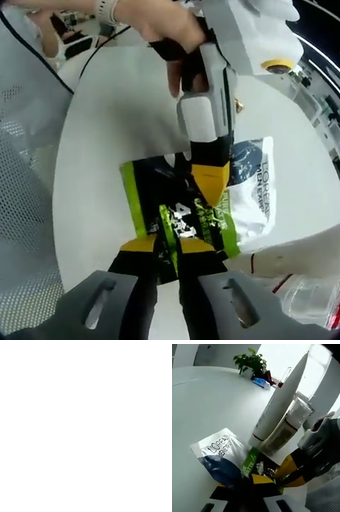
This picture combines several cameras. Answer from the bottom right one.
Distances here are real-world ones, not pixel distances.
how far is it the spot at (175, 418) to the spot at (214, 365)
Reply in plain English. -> The spot at (175, 418) and the spot at (214, 365) are 300.8 centimetres apart.
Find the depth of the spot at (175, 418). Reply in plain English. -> The distance between the lens and the spot at (175, 418) is 13.5 centimetres.
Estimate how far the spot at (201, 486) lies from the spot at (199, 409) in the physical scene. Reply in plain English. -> Straight-line distance, the spot at (199, 409) to the spot at (201, 486): 18.3 centimetres.
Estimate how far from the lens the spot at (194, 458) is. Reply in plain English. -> The depth of the spot at (194, 458) is 10.6 centimetres.
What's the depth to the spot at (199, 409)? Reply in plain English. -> The spot at (199, 409) lies at roughly 19.2 centimetres from the camera.
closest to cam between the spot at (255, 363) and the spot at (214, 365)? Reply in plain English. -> When the spot at (255, 363) and the spot at (214, 365) are compared by distance to the camera, the closer is the spot at (255, 363).
